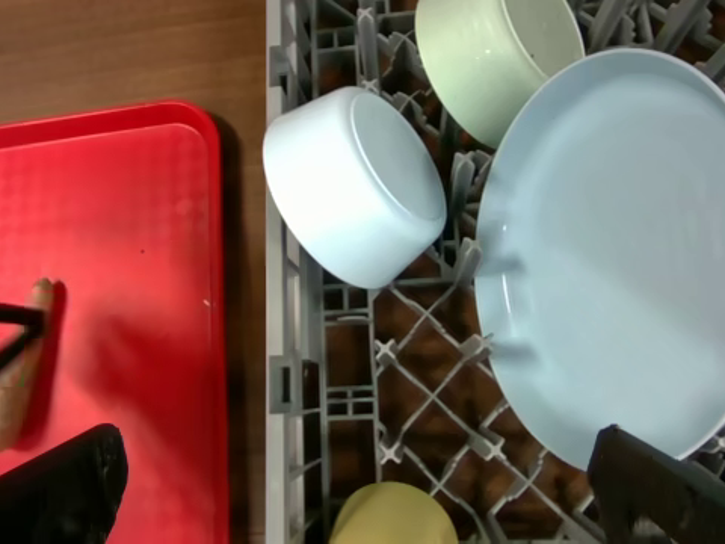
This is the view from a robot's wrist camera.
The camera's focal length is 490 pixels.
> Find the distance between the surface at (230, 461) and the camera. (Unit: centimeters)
It's 34 cm away.
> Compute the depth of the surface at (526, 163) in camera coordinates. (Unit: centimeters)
Estimated at 29 cm.
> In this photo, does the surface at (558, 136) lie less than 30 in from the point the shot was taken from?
Yes.
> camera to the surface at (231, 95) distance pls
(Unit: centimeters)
I'd say 41 cm.
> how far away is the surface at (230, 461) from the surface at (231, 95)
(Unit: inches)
Looks like 11 in.
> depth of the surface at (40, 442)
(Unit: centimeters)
36 cm.
